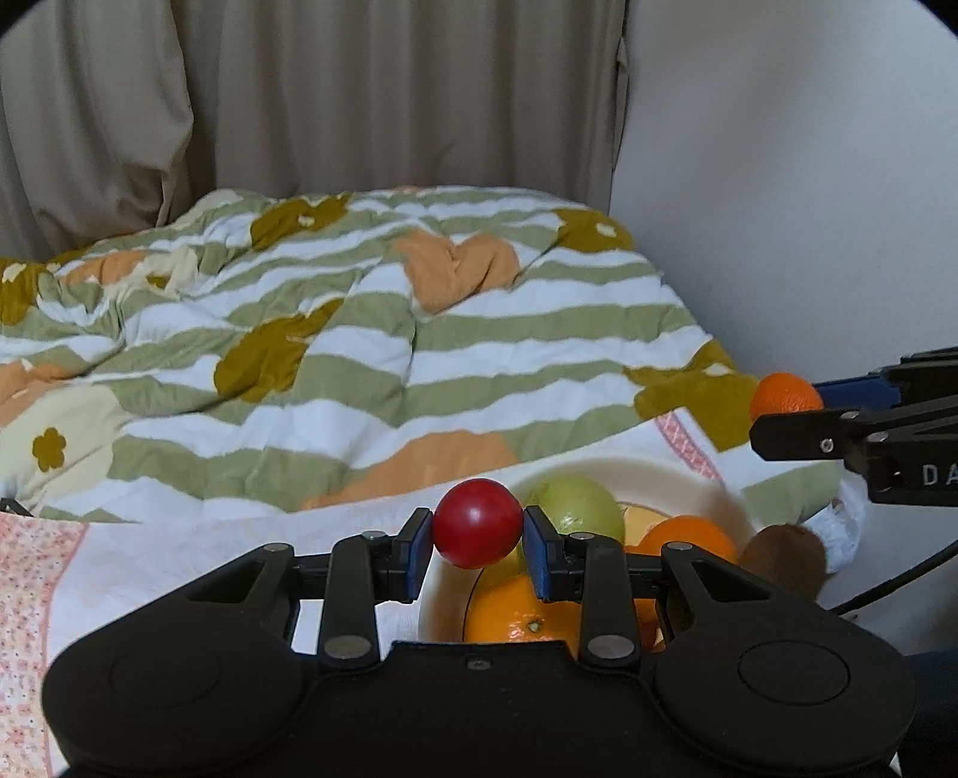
Measured across, the red fruit comes to 32 millimeters.
The red fruit sits 142 millimeters from the camera.
